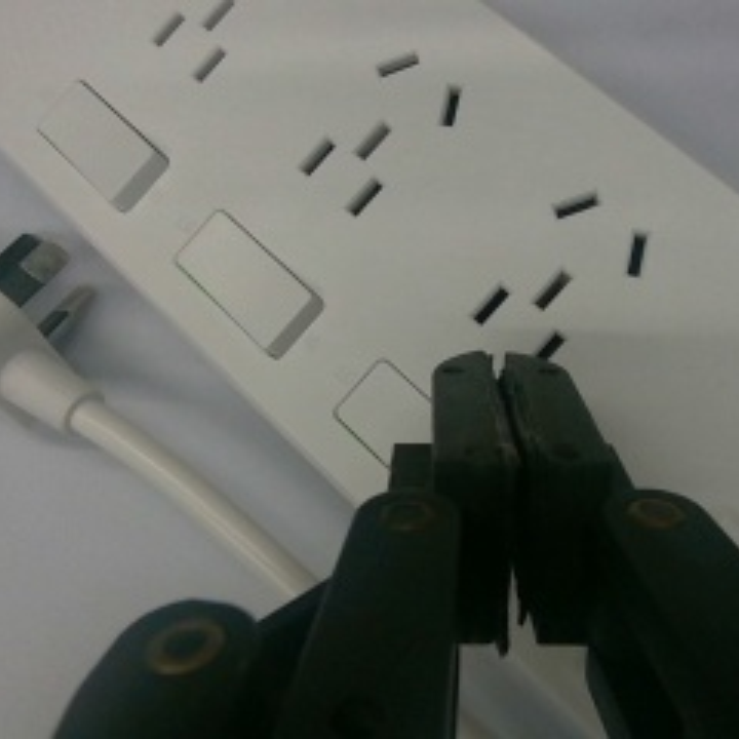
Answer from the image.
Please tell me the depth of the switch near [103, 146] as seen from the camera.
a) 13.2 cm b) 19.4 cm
a
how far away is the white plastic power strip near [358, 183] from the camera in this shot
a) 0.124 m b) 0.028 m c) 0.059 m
a
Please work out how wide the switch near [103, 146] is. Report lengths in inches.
0.5 in
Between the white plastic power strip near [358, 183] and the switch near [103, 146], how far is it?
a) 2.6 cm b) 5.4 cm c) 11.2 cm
b
